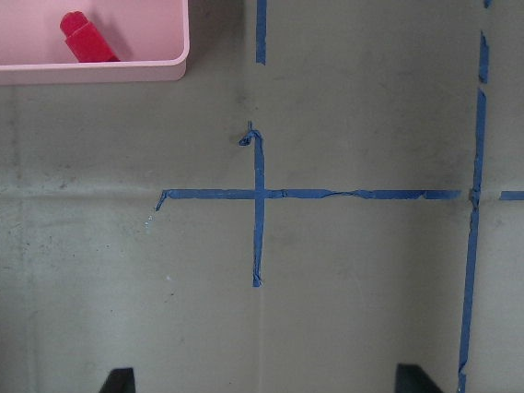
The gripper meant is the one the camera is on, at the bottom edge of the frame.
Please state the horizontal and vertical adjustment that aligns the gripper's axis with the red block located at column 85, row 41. Shift 15.0 centimetres to the left and 19.9 centimetres up.
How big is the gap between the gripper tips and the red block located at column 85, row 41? About 36.4 centimetres straight-line.
